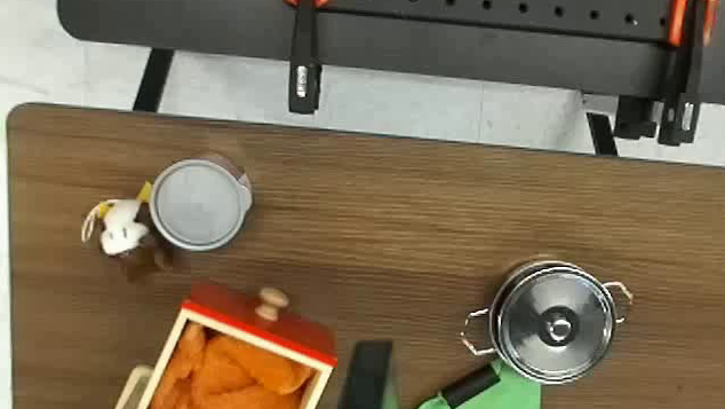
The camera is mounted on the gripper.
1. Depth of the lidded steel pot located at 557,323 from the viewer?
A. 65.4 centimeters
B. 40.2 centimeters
A
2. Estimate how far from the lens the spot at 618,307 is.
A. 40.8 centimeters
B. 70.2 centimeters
B
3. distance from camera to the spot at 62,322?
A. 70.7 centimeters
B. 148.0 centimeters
A
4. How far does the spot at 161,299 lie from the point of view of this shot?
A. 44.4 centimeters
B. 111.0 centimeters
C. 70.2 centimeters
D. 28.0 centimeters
C
